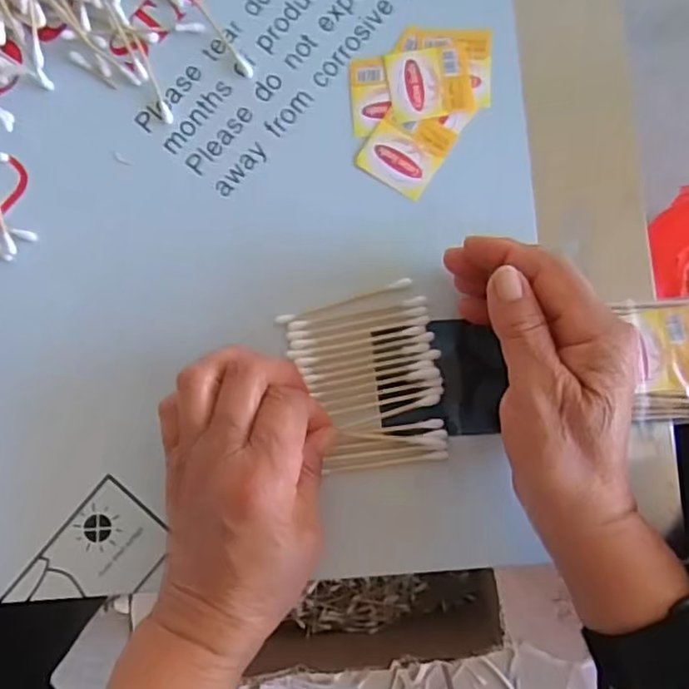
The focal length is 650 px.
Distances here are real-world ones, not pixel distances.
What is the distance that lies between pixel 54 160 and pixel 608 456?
311mm

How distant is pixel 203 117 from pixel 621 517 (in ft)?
0.929

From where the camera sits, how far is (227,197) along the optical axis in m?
0.346

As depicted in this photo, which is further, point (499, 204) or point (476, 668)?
point (476, 668)

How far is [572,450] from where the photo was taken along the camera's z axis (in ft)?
0.823

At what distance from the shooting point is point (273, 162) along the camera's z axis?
34.7 centimetres

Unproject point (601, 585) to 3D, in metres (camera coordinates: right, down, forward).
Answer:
(0.100, 0.094, 0.252)

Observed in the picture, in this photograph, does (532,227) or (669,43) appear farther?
(669,43)

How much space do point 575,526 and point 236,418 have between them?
145mm

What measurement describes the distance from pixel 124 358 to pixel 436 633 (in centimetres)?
47.8

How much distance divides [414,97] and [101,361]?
0.715 ft

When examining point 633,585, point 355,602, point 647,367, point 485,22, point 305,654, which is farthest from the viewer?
point 355,602

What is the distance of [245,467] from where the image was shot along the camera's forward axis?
264 mm

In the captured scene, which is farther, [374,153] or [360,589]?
[360,589]

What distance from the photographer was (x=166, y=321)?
34.2 centimetres

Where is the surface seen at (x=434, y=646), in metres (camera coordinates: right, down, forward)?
(0.086, 0.286, 0.614)

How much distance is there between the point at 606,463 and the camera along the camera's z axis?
0.830ft

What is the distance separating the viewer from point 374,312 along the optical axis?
13.20 inches

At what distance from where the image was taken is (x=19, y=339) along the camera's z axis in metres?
0.341

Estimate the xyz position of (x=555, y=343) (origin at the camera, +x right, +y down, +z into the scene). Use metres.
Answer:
(0.089, -0.001, 0.272)

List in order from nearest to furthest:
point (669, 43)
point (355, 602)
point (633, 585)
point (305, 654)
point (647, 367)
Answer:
point (633, 585) < point (647, 367) < point (305, 654) < point (355, 602) < point (669, 43)

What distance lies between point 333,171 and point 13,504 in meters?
0.240

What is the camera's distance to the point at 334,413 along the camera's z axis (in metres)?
0.331
